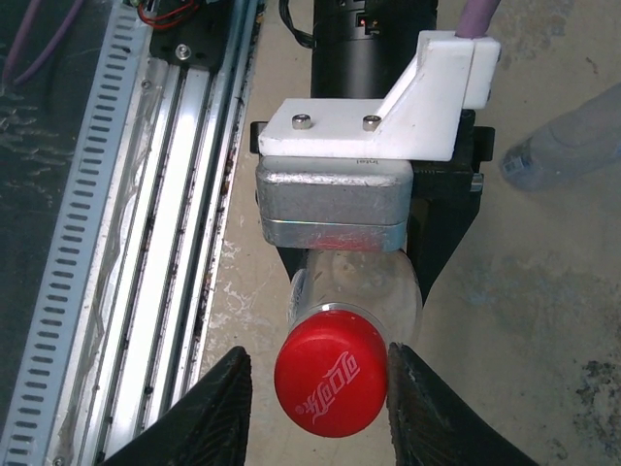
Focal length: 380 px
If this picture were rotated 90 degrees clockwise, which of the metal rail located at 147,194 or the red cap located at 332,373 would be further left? the red cap
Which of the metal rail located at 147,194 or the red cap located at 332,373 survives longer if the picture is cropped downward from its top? the red cap
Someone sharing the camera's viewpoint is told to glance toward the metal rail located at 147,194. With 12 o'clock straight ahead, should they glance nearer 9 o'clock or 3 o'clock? 9 o'clock
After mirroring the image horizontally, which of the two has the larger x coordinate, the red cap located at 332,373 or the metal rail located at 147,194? the metal rail
